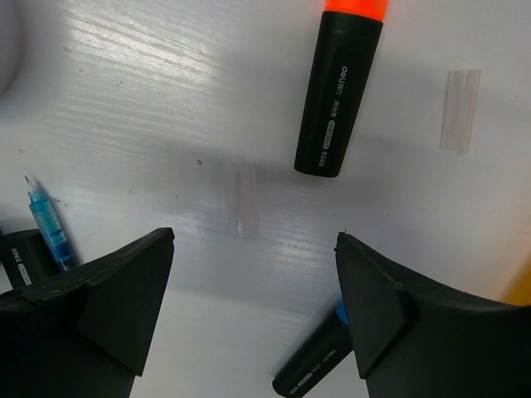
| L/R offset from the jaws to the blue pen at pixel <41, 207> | 109 millimetres left. |
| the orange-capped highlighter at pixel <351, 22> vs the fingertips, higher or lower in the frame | Higher. |
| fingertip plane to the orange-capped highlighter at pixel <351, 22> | 64 millimetres. |
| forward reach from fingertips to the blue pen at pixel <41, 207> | 20 millimetres. |
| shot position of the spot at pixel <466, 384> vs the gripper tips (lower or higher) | Lower. |
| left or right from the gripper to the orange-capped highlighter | Right. |
